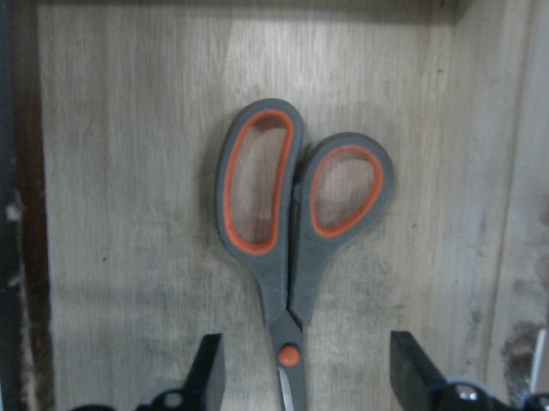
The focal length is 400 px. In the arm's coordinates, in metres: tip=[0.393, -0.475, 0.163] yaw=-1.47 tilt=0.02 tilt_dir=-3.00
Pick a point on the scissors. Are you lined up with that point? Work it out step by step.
Scissors: pixel (288, 280)
Where the gripper would land: (301, 319)
Error right in the image ≈ -0.005 m
Error up in the image ≈ 0.020 m
Image right, in the arm's axes = (cos(yaw), sin(yaw)) = (cos(-1.47), sin(-1.47)) = (0.101, -0.995)
Image up, in the arm's axes = (-sin(yaw), cos(yaw)) = (0.995, 0.101)
Move = error right × image right + error up × image up = -0.005 × (0.101, -0.995) + 0.020 × (0.995, 0.101) = (0.019, 0.007) m
Target = tip + move = (0.393, -0.475) + (0.019, 0.007) = (0.412, -0.468) m
Distance to move = √(0.019² + 0.007²) = 0.02025 m
Lined up (within 0.02 m)? 0.02025 ≥ 0.02, so no
